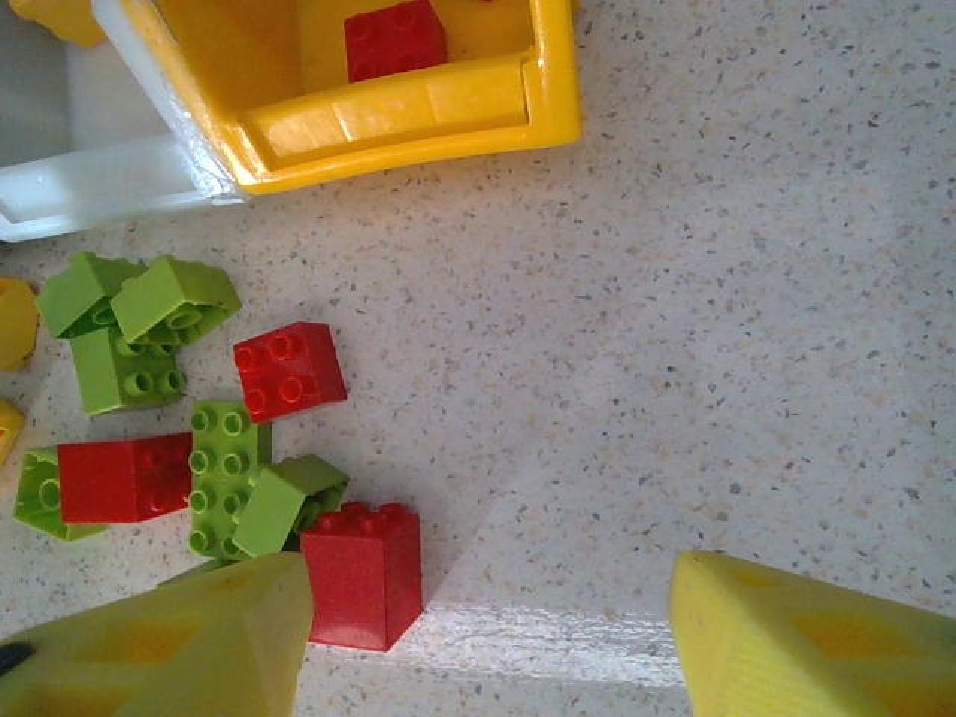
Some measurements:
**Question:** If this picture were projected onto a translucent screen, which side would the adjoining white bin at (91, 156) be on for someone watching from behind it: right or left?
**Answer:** right

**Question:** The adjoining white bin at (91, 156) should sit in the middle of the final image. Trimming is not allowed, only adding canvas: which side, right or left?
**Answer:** left

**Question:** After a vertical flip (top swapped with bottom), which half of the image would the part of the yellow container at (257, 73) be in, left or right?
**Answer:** left

